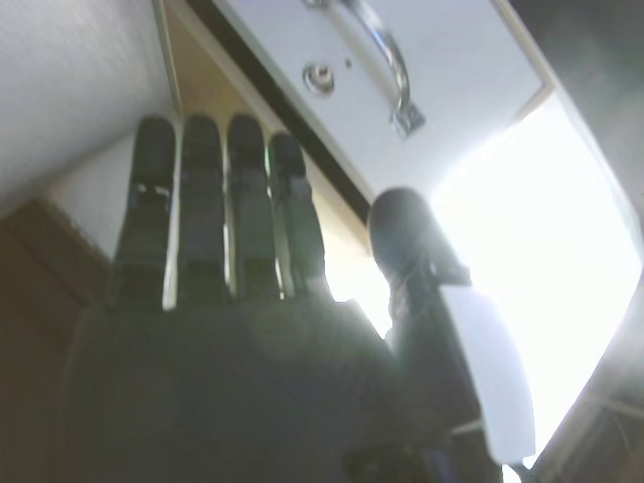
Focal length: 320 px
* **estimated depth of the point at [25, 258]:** 497 mm.
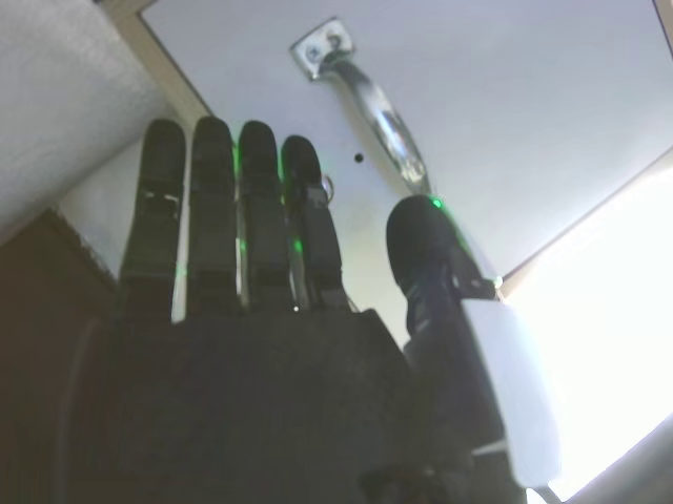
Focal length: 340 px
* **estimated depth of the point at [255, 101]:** 176 mm.
